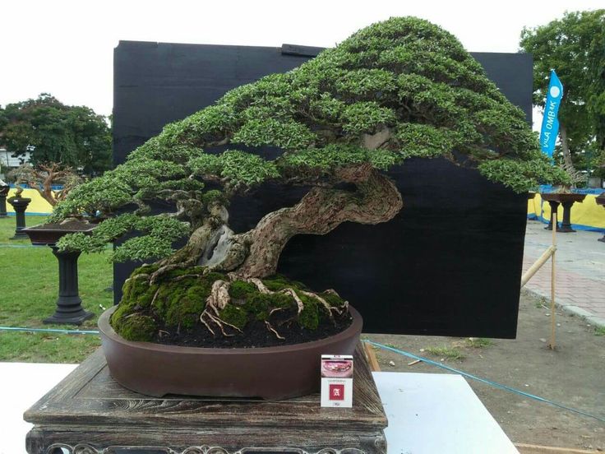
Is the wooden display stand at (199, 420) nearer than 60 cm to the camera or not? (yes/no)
No
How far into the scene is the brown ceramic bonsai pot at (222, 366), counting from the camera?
Approx. 114.2 cm
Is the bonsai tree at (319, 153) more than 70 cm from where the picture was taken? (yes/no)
Yes
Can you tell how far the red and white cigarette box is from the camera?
Approx. 115.7 cm
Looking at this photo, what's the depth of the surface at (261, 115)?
Approx. 120.1 cm
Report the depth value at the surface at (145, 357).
Approx. 116.3 cm
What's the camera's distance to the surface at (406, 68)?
Approx. 125.2 cm
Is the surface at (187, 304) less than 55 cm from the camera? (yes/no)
No
